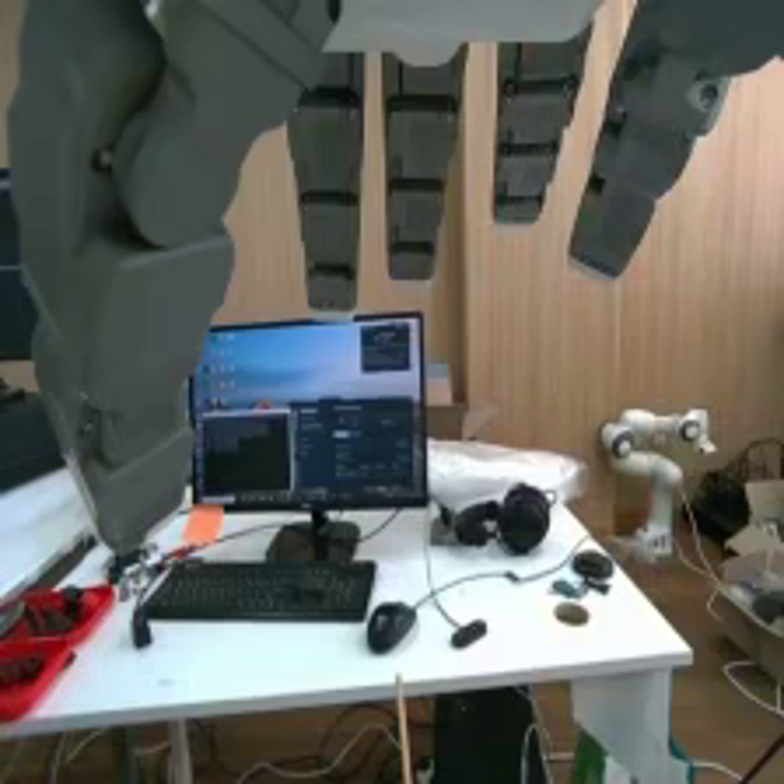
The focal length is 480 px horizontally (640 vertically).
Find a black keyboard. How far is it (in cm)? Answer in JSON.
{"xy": [190, 589], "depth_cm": 94.5}
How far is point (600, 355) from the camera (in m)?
2.591
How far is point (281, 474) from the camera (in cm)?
106.5
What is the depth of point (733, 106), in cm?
255.2
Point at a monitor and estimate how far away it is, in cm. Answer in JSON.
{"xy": [316, 418], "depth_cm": 105.6}
